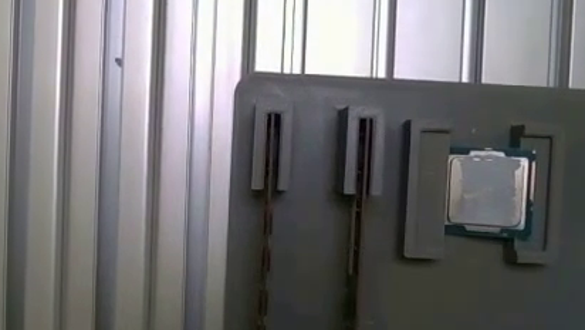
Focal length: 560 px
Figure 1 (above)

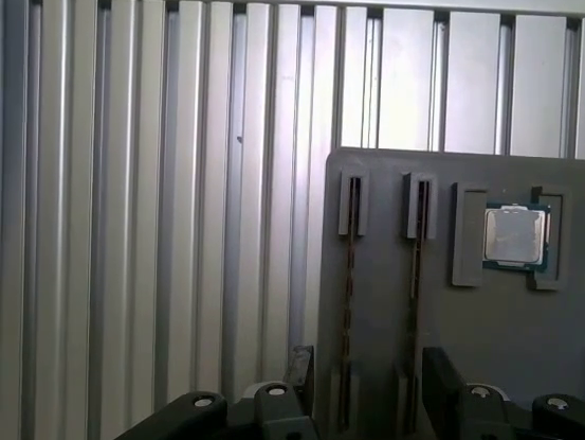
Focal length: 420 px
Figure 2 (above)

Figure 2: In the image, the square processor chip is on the right.
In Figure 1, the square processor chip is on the right.
